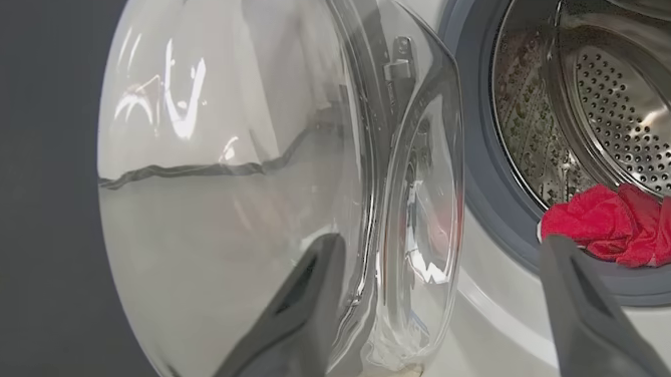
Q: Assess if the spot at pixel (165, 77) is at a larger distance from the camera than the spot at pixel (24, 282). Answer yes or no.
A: yes
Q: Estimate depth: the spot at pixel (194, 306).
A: 21.1cm
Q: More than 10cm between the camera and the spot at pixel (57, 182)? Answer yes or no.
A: yes
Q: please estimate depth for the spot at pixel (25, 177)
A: 16.9cm
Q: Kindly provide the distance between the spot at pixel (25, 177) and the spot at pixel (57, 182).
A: 1.0cm
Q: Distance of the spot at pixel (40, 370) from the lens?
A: 17.3cm
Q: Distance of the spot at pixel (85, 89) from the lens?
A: 18.5cm
